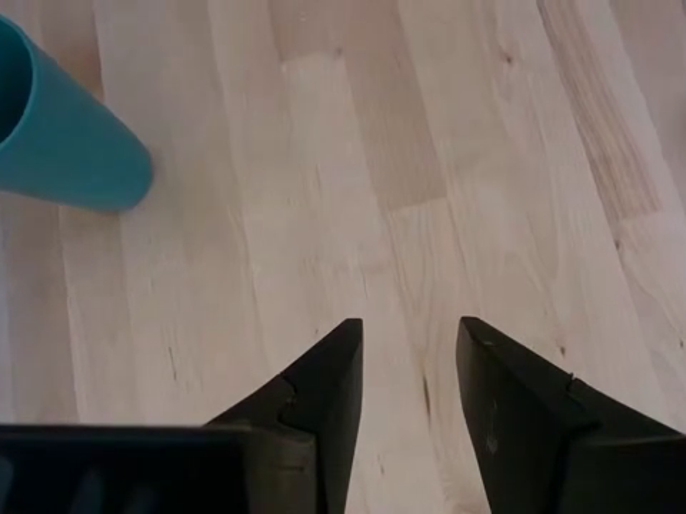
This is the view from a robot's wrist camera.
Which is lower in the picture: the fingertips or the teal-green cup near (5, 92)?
The fingertips
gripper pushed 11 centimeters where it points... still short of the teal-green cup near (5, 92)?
Yes
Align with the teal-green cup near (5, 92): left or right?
Left
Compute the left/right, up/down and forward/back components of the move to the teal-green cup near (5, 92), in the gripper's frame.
Left by 22.7 centimeters / up by 5.8 centimeters / forward by 19.1 centimeters
